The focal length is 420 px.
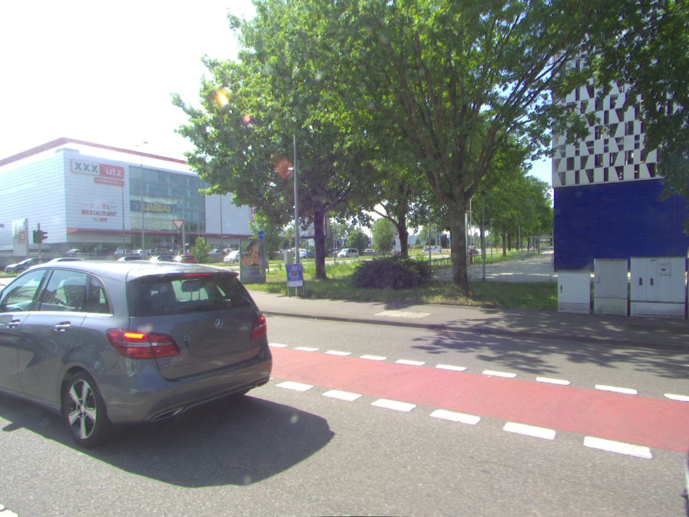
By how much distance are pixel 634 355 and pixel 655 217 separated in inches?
750

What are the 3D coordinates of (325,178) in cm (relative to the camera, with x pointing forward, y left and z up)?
(2021, 88, 368)

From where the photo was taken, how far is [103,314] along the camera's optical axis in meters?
3.65

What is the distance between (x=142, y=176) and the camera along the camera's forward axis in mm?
43245

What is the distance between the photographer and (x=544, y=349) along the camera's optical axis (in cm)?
771

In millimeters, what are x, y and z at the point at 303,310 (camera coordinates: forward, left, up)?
(13170, 1254, -1570)

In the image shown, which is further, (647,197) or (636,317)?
(647,197)

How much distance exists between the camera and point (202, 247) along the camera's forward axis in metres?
69.9

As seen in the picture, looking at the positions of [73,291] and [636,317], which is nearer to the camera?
[73,291]

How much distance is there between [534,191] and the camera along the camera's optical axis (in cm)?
6117

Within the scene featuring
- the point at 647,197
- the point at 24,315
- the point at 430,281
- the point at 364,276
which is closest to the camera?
the point at 24,315

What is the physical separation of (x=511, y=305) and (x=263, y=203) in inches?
646

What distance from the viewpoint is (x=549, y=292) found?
1495 cm

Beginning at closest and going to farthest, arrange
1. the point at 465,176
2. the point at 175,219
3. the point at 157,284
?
1. the point at 157,284
2. the point at 465,176
3. the point at 175,219

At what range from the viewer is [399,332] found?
384 inches

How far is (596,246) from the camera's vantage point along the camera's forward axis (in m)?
23.6

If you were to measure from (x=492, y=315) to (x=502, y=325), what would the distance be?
1.41 meters

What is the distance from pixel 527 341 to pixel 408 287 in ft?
31.3

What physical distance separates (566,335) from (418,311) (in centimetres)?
448

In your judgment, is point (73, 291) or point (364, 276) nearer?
point (73, 291)

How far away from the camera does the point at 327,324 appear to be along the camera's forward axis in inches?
439

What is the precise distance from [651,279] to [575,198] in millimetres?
15434

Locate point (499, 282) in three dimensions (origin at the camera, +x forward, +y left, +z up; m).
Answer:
(18.95, -7.06, -1.05)
